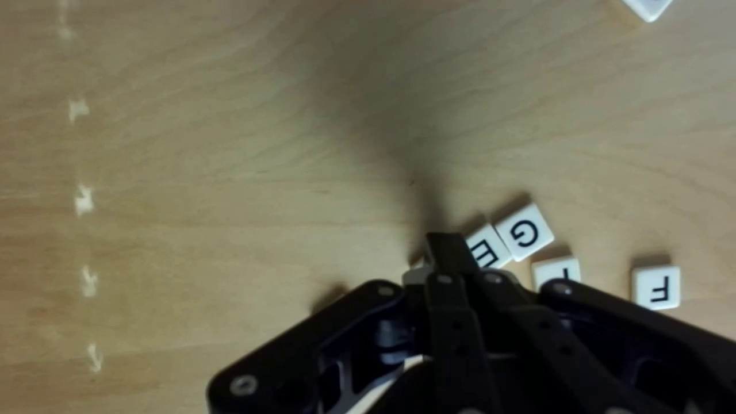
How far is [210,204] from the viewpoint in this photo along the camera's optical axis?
172mm

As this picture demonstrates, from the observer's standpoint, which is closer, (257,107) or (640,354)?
(640,354)

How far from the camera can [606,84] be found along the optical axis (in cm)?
16.8

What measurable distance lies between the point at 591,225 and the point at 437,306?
106mm

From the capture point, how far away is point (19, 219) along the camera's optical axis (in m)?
0.17

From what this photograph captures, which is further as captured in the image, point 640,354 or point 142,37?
point 142,37

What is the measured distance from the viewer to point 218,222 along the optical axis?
0.570ft

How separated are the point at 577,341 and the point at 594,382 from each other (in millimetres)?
16

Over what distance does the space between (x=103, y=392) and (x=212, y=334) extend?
0.184 feet

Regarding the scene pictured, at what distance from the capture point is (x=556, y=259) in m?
0.18

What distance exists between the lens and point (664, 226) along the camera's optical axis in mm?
179

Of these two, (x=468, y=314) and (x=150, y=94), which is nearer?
(x=468, y=314)

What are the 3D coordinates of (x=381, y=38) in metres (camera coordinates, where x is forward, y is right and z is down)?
(0.162, 0.004, -0.066)

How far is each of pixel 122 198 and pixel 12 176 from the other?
4.3cm

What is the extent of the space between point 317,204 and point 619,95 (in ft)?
0.42

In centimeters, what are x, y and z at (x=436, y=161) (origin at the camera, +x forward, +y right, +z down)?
(17.2, 2.7, -1.9)

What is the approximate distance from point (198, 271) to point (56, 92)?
0.287 feet

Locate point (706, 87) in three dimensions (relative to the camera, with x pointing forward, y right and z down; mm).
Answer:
(169, 134, -49)

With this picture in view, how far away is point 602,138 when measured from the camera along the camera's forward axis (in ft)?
0.56

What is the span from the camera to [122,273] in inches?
6.95

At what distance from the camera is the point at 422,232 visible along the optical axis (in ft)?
0.58
